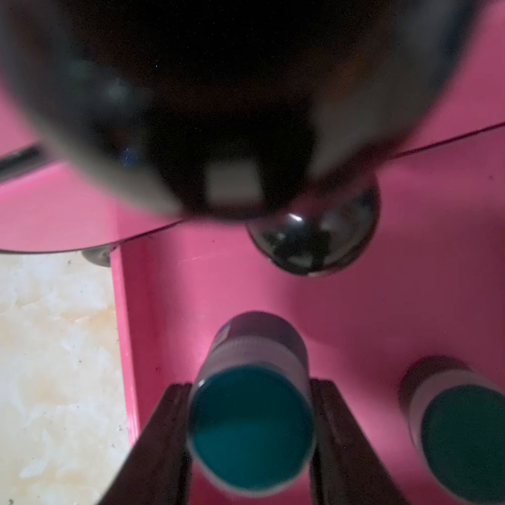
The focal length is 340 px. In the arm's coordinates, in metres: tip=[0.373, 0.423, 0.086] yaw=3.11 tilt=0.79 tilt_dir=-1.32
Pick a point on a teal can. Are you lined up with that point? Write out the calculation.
Teal can: pixel (251, 429)
Going straight down, the gripper lands at: (247, 409)
Gap right in the picture ~ 0.005 m
Gap up in the picture ~ -0.001 m
Picture right, in the arm's axes = (cos(yaw), sin(yaw)) = (cos(3.11), sin(3.11)) = (-1.000, 0.032)
Picture up, in the arm's axes = (-sin(yaw), cos(yaw)) = (-0.032, -1.000)
Move = gap right * picture right + gap up * picture up = 0.005 * (-1.000, 0.032) + (-0.001) * (-0.032, -1.000) = (-0.005, 0.001) m
Goal = tip + move = (0.373, 0.423) + (-0.005, 0.001) = (0.368, 0.424) m
Length of the move = sqrt((-0.005)**2 + 0.001**2) = 0.005 m
Lined up (within 0.02 m)? 0.005 < 0.02, so yes
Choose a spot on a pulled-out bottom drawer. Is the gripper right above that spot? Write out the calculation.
Pulled-out bottom drawer: pixel (494, 295)
Going straight down, the gripper lands at: (247, 409)
Gap right in the picture ~ 0.085 m
Gap up in the picture ~ 0.032 m
Picture right, in the arm's axes = (cos(yaw), sin(yaw)) = (cos(3.11), sin(3.11)) = (-1.000, 0.032)
Picture up, in the arm's axes = (-sin(yaw), cos(yaw)) = (-0.032, -1.000)
Move = gap right * picture right + gap up * picture up = 0.085 * (-1.000, 0.032) + 0.032 * (-0.032, -1.000) = (-0.086, -0.029) m
Goal = tip + move = (0.373, 0.423) + (-0.086, -0.029) = (0.287, 0.394) m
Length of the move = sqrt((-0.086)**2 + (-0.029)**2) = 0.091 m
Lined up (within 0.02 m)? 0.091 >= 0.02, so no
